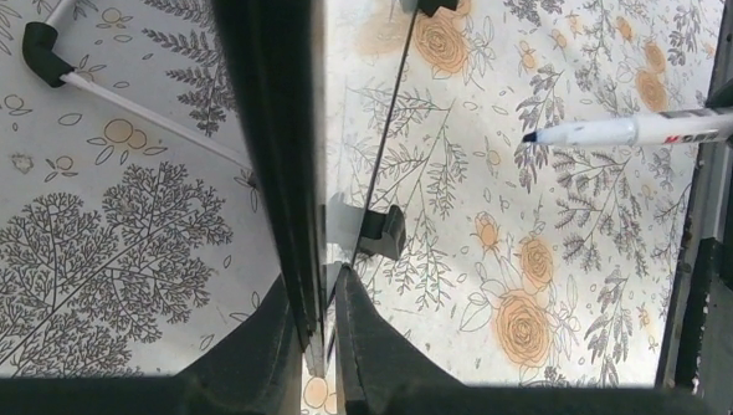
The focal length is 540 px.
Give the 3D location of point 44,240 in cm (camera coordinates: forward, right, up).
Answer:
(17.9, -11.4, -1.2)

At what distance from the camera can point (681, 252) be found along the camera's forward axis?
40.0cm

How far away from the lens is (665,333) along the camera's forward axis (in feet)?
1.190

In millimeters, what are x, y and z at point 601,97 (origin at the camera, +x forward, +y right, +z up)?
(399, 170, 80)

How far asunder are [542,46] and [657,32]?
0.169 meters

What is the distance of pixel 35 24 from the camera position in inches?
7.51

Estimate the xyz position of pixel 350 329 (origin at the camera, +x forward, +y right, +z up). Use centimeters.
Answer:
(9.7, -0.3, -2.2)

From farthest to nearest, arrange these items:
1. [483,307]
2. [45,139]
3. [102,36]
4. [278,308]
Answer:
[483,307], [102,36], [45,139], [278,308]

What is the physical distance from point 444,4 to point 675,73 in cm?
27.0

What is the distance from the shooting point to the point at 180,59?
227 mm

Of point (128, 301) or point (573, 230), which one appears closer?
point (128, 301)

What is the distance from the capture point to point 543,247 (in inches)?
12.56

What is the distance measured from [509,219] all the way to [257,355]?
0.813 feet

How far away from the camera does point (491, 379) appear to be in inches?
10.63

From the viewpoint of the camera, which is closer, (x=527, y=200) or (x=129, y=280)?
(x=129, y=280)

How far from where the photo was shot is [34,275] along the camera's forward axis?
17.4cm

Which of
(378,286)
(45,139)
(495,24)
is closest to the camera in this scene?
(45,139)

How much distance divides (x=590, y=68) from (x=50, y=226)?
369 mm

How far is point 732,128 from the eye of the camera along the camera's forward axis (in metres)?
0.164

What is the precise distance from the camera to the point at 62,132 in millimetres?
193

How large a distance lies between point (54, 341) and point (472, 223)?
0.206 metres

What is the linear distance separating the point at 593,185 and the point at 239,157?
9.81 inches

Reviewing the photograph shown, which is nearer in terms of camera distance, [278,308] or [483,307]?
[278,308]
